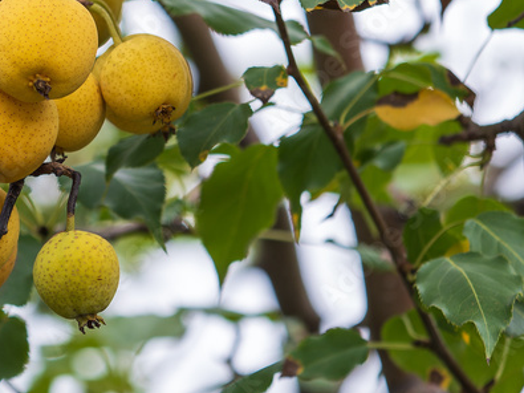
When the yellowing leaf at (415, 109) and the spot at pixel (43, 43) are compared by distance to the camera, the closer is the spot at pixel (43, 43).
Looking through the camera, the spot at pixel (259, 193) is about 62.5cm away.
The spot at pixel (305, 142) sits 59.5cm from the camera.
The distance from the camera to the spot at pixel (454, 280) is 54.7cm.
